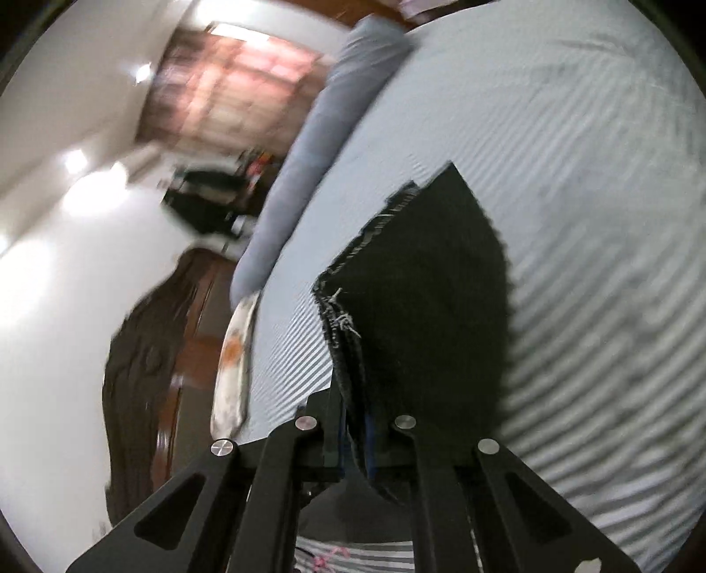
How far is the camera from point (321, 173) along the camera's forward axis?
0.938 metres

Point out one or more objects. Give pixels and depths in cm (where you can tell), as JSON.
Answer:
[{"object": "wall", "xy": [78, 185]}, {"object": "glowing curtain", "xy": [238, 79], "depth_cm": 219.6}]

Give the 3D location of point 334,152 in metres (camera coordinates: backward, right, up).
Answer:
(-0.882, -0.065, 0.534)

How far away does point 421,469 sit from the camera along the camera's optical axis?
0.189 ft

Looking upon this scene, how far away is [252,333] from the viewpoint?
44.81 inches

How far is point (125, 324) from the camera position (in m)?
1.207

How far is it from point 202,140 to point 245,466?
151.11 inches

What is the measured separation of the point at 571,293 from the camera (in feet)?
0.490

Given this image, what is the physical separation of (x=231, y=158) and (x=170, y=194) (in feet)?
4.273

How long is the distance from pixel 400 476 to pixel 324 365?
0.400m

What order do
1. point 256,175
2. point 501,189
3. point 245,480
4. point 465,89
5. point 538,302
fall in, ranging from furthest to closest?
1. point 256,175
2. point 465,89
3. point 501,189
4. point 538,302
5. point 245,480

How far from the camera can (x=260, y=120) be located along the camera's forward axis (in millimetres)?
2660

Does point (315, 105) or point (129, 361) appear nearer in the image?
point (315, 105)

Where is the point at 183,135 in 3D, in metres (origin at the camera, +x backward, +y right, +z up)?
(-2.518, -2.188, 2.125)

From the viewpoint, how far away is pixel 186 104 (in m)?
2.236

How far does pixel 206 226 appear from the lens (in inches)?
84.18

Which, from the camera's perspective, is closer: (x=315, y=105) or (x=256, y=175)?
(x=315, y=105)

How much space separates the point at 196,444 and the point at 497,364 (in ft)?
4.547
